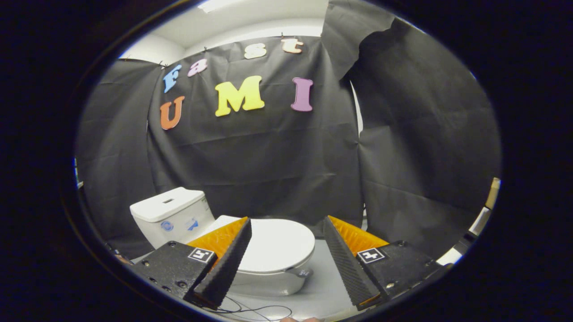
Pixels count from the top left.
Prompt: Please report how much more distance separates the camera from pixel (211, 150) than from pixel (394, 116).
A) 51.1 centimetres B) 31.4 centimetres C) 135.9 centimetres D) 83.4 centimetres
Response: A

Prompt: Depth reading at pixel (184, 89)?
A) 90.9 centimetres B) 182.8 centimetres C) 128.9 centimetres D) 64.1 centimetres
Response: A

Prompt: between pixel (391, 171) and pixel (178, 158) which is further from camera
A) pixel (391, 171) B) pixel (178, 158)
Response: B

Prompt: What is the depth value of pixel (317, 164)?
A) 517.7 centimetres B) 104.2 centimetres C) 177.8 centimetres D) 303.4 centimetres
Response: B

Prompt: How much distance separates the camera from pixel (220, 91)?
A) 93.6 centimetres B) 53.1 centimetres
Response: A

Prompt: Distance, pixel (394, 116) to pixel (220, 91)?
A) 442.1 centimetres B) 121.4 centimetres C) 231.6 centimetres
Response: B

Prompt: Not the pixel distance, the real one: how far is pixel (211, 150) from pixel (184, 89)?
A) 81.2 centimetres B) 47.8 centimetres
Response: A

